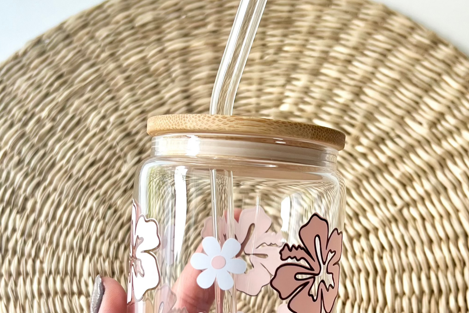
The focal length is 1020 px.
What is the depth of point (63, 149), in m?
0.452
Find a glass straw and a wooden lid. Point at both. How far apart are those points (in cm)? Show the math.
Glass straw: at (223, 188), depth ≈ 34.5 cm
Wooden lid: at (245, 128), depth ≈ 32.7 cm
Gap in the image plane ≈ 1.9 cm
Depth gap = 34.5 − 32.7 = 1.8 cm
Distance = √(gap in the image plane² + depth gap²) = √(1.9² + 1.8²) = 2.6 cm
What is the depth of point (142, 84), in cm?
45.2
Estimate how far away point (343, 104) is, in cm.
44.9
